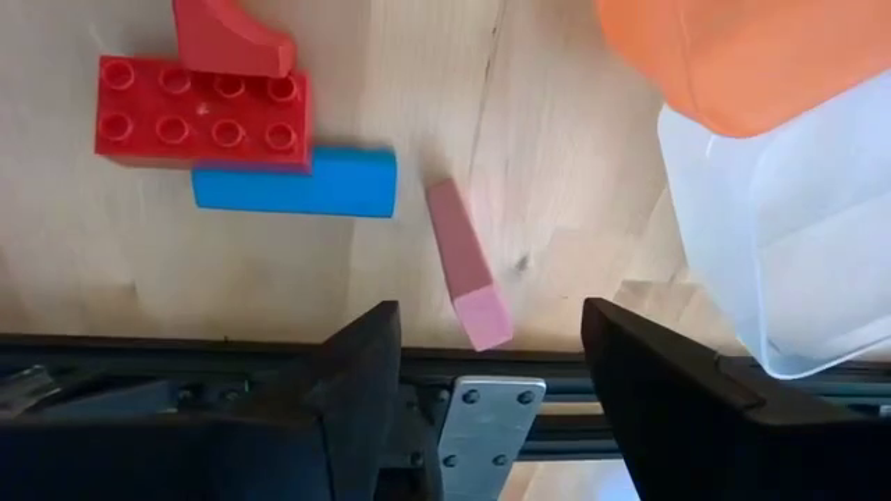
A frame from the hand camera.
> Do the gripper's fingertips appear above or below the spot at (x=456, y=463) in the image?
Above
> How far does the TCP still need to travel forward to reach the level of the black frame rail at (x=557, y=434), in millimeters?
126 millimeters
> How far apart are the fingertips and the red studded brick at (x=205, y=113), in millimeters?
112 millimeters
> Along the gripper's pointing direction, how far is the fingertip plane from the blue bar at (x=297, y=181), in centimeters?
7.4 centimeters
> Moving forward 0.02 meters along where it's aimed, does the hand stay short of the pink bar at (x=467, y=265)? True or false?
True
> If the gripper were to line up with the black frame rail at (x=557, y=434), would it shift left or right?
Right
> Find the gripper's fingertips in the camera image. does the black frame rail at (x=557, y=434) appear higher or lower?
Lower
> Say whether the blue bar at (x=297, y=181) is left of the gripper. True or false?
True
